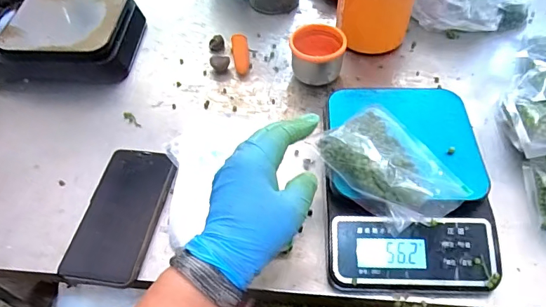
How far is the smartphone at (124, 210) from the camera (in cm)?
43.6
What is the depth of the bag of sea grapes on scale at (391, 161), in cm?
38.8
